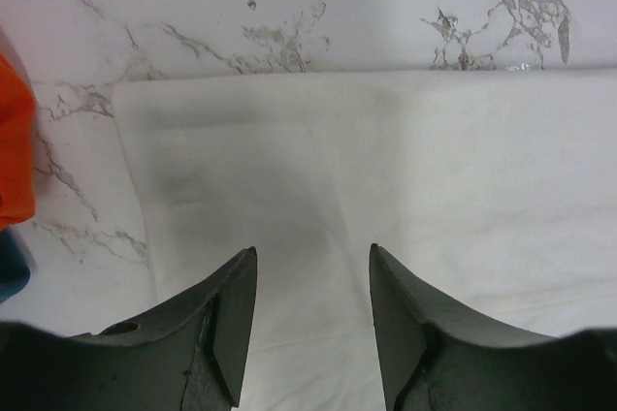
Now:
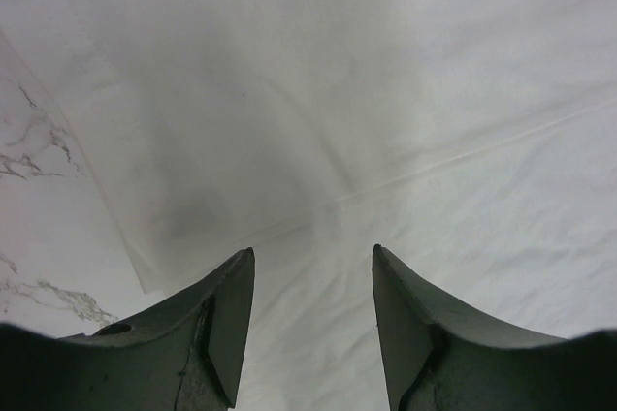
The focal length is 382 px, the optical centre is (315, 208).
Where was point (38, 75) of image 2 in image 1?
[144, 15]
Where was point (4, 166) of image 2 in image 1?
[100, 106]
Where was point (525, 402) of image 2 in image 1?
on the gripper
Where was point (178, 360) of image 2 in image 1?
on the gripper
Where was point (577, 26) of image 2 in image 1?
out of view
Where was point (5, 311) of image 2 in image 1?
[80, 261]
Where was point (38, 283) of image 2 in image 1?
[116, 233]
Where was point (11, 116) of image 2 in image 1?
[113, 56]
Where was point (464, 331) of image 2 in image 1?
on the gripper
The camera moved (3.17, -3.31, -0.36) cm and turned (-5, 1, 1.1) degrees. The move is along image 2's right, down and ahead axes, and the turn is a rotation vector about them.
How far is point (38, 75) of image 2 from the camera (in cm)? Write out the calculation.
Match in image 1: (144, 15)
Lens distortion: small
Corrected for the turn = (144, 15) rotated by (5, -1, -1.1) degrees = (123, -27)
Disparity in y = -27 - 75 = -102 px
Pixels from centre = -27 - 208 = -235 px
Depth = (focal length * move down - pixels from centre * move ahead) / disparity = (382 * (-3.31) - (-235) * (-0.36)) / (-102) = (-1264.42 - 84.6) / (-102) = -1349.02 / (-102) = 13.2 cm
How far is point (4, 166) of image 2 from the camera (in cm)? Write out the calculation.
Match in image 1: (100, 106)
Lens distortion: small
Corrected for the turn = (100, 106) rotated by (5, -1, -1.1) degrees = (83, 73)
Disparity in y = 73 - 166 = -93 px
Pixels from centre = 73 - 208 = -135 px
Depth = (focal length * move down - pixels from centre * move ahead) / disparity = (382 * (-3.31) - (-135) * (-0.36)) / (-93) = (-1264.42 - 48.6) / (-93) = -1313.02 / (-93) = 14.1 cm
